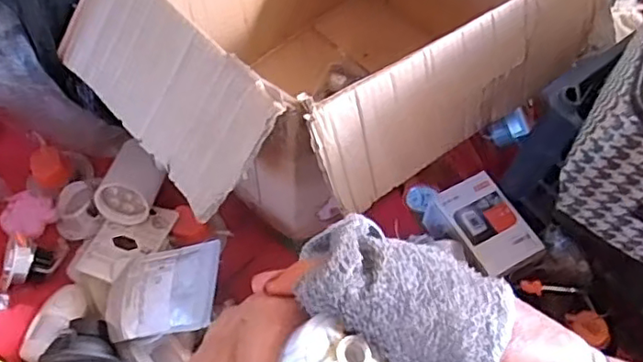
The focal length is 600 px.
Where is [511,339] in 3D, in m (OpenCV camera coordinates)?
(0.078, 0.065, 0.248)

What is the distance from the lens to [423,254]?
0.277 meters

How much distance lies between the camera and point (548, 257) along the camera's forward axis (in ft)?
2.702

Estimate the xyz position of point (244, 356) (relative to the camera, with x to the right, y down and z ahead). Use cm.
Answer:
(-3.2, 7.3, 25.2)

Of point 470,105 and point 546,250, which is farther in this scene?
point 546,250

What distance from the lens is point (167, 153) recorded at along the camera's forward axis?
2.083ft

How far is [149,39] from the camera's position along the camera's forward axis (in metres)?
0.639

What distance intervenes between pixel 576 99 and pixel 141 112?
1.587ft

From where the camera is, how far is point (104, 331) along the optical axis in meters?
0.739

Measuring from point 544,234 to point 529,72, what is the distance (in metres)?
0.234

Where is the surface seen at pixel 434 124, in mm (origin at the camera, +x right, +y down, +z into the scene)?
(125, -62, 666)

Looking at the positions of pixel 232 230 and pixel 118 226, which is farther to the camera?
pixel 232 230

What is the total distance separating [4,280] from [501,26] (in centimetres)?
69.5

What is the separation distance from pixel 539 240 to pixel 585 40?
0.883ft

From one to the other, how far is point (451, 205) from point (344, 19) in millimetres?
443

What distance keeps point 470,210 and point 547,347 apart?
1.927 feet

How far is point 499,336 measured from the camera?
245mm

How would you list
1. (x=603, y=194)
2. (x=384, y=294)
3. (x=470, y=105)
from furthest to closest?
(x=470, y=105)
(x=603, y=194)
(x=384, y=294)

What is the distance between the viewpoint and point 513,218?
32.85 inches

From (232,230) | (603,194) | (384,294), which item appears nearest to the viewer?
(384,294)

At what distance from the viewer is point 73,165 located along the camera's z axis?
3.002 ft

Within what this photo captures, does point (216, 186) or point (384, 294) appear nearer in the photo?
point (384, 294)

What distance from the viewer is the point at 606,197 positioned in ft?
1.828
